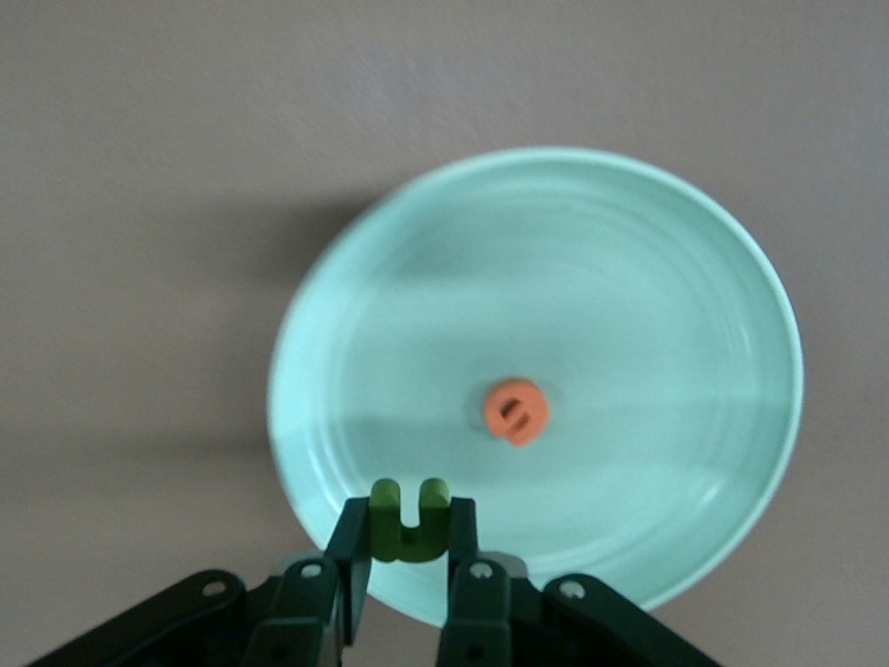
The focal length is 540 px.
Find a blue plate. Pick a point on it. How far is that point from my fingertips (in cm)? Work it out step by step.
Where the fingertips would meet: pixel (412, 531), depth ~ 16.4 cm
Blue plate: pixel (585, 274), depth ~ 20.6 cm
Forward = object depth - fingertip depth = 20.6 - 16.4 = 4.2 cm
Right of the fingertips ~ 6.4 cm
Down from the fingertips ~ -8.3 cm
Total distance = sqrt(forward**2 + right**2 + down**2) = sqrt(4.2**2 + 6.4**2 + (-8.3)**2) = 11.3 cm
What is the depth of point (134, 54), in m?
0.186
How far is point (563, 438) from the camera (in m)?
0.225
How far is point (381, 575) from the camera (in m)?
0.225
